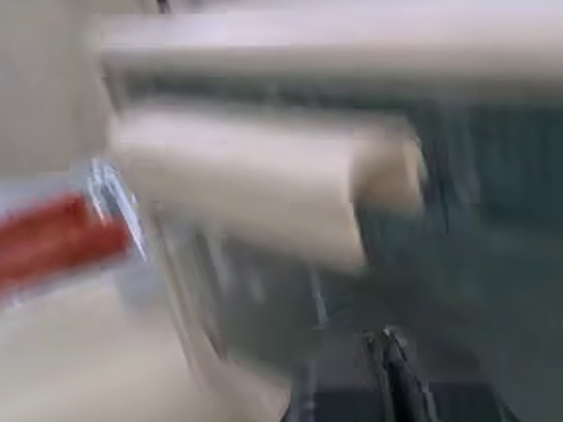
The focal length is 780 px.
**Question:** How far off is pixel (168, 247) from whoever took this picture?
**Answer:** Close to 37.9 cm.

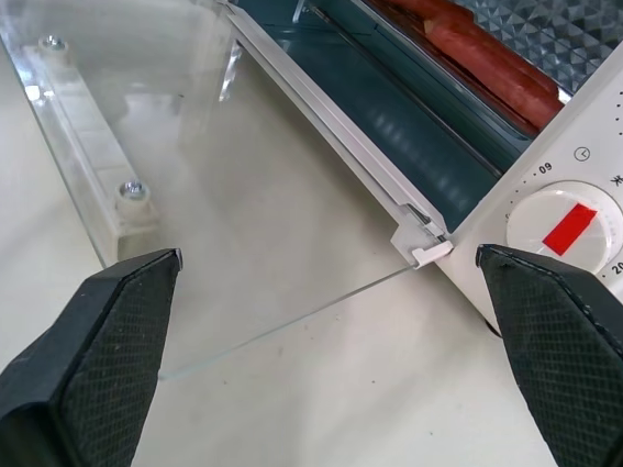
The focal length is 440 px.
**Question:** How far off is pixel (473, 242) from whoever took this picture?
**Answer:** Close to 20.9 cm.

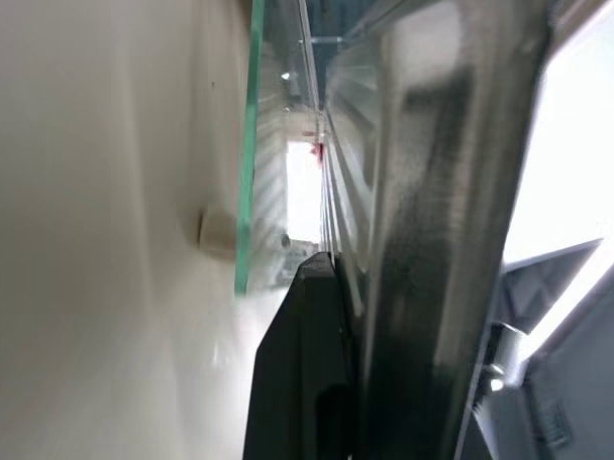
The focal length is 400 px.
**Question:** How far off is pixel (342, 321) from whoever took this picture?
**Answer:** Close to 6.5 cm.

